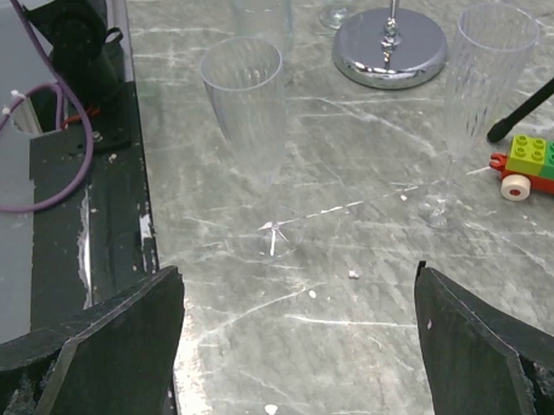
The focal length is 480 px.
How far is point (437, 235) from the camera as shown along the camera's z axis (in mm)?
458

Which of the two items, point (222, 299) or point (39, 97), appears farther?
point (39, 97)

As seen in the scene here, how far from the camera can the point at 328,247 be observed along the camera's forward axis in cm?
46.3

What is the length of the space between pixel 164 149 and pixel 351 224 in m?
0.236

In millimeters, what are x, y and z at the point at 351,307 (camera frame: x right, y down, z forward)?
(67, 90, 425)

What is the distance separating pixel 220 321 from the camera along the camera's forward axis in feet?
1.415

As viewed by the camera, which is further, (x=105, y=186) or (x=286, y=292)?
(x=105, y=186)

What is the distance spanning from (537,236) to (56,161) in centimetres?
52.1

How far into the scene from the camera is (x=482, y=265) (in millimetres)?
434

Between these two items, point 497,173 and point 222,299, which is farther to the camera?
point 497,173

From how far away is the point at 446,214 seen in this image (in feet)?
1.544

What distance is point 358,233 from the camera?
470 millimetres

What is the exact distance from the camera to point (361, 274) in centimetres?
44.3

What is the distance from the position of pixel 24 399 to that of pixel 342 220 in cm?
42.1

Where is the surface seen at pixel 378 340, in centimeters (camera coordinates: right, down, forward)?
(8.7, 11.4, 40.4)

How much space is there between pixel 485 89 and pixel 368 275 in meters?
0.193

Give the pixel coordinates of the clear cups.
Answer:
(242, 95)

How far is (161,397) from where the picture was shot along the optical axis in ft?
0.436
